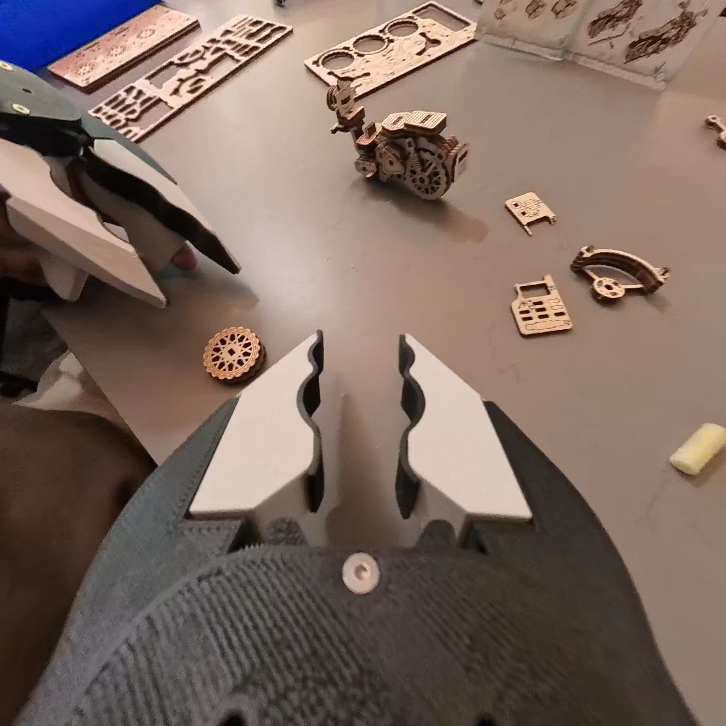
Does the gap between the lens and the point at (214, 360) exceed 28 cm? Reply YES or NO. NO
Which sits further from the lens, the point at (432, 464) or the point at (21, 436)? point at (21, 436)
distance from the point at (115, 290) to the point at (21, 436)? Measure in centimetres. 10.6
